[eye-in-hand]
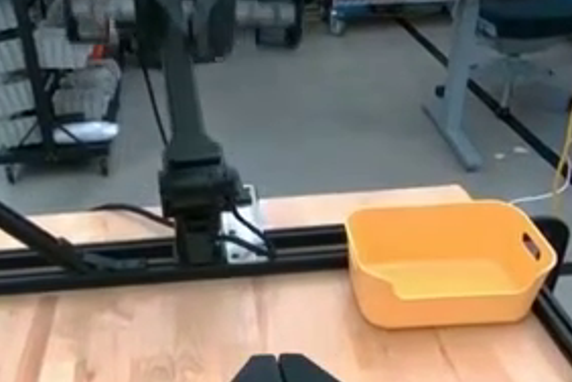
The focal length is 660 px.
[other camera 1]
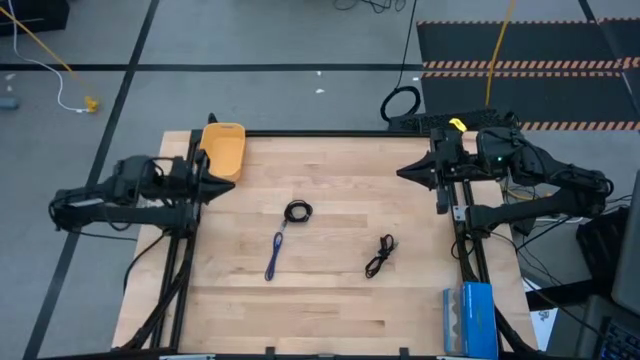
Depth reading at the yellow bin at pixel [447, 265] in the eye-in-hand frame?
roughly 76.4 cm
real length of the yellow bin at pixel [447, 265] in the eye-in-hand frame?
roughly 20.8 cm
